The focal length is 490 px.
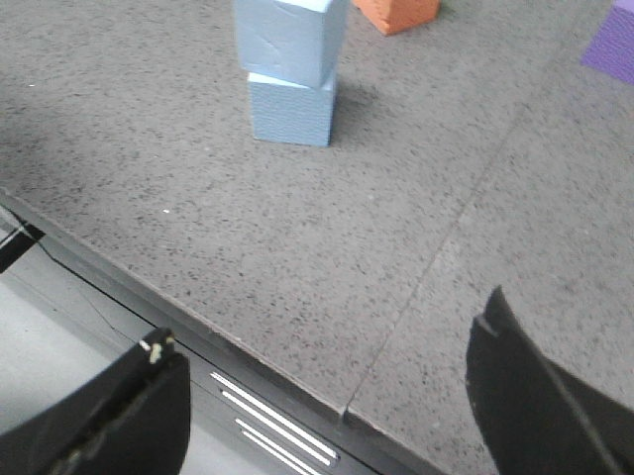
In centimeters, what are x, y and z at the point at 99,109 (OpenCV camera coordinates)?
(-17.5, -9.5, 40.1)

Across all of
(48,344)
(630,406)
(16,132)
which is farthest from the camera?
(48,344)

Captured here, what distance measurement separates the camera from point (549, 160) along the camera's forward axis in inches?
15.16

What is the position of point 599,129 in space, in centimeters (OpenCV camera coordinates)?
(23.5, -8.0, 40.5)

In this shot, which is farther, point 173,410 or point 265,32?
point 265,32

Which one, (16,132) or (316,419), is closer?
(316,419)

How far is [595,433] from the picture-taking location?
0.068 metres

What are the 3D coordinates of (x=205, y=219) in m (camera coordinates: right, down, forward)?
(-0.077, -0.005, 0.346)

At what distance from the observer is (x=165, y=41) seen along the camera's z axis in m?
0.451

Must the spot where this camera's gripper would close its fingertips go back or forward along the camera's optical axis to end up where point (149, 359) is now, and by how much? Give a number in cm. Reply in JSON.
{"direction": "back", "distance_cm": 2.1}

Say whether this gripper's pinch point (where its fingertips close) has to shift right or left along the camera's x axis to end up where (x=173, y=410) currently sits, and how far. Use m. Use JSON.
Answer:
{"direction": "left", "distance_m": 0.034}

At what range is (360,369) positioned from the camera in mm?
291

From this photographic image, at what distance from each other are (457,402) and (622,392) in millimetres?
99

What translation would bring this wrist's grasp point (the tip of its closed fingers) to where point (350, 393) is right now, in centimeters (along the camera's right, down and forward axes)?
(1.8, 6.5, 16.7)

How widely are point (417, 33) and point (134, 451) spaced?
0.461m

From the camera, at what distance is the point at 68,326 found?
3.810 ft

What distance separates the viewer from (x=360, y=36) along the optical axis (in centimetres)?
46.5

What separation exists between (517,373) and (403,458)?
0.716ft

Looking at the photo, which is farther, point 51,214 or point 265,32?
point 51,214

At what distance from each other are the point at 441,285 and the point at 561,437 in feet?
0.830

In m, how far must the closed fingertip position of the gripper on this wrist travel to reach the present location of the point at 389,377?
0.186

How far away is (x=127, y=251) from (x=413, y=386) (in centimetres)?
20.4

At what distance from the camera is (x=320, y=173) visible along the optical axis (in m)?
0.372

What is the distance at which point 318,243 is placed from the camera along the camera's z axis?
1.109ft

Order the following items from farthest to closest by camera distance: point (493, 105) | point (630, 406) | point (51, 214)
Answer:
point (493, 105) → point (51, 214) → point (630, 406)

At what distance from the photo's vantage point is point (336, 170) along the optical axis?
0.374m

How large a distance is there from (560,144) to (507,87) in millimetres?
72
